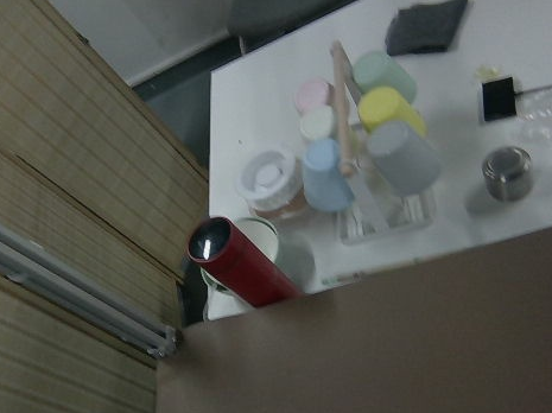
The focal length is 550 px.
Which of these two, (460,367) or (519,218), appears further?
(519,218)

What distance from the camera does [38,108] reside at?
110.4 centimetres

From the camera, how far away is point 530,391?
1.662 ft

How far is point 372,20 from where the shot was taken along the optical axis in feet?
3.227

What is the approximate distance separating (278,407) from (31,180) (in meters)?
0.707

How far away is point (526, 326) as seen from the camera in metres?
0.537

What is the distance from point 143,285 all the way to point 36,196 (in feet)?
1.069

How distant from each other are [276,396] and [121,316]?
21.8 cm

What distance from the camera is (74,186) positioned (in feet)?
3.729

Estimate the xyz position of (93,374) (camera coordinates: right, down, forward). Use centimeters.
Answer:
(-32.5, 29.9, 95.0)

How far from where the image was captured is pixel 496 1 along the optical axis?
0.896 m

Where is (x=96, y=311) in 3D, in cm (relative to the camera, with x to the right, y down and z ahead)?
(-21.9, 12.8, 65.6)

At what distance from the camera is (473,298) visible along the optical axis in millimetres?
576

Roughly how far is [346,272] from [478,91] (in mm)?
337

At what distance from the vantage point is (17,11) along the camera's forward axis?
1.108 m

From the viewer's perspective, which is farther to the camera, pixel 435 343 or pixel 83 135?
pixel 83 135

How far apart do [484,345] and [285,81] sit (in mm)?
610

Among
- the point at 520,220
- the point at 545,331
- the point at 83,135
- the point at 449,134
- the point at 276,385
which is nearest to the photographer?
the point at 545,331

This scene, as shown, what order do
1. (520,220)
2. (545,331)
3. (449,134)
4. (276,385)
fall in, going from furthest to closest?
1. (449,134)
2. (520,220)
3. (276,385)
4. (545,331)

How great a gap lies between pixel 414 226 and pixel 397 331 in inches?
7.15

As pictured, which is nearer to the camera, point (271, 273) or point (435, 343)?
point (435, 343)

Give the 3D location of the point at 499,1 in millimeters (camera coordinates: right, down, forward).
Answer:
(343, -315, 894)

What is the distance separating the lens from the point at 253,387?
2.067 ft
